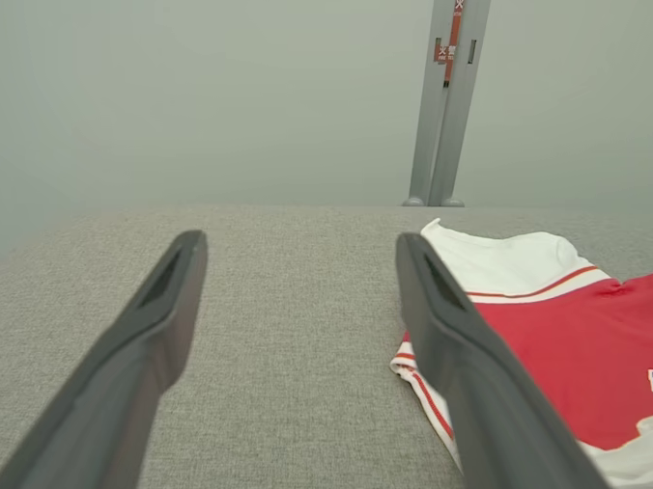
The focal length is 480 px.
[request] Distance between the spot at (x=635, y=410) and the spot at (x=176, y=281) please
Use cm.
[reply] 28.9 centimetres
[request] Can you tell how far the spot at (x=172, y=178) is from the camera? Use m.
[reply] 0.788 metres
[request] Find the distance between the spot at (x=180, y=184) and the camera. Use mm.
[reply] 795 millimetres
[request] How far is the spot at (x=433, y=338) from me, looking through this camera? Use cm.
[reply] 8.5 centimetres
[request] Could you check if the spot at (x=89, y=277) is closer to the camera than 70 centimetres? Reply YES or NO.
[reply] YES
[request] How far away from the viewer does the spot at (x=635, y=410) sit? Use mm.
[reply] 277 millimetres
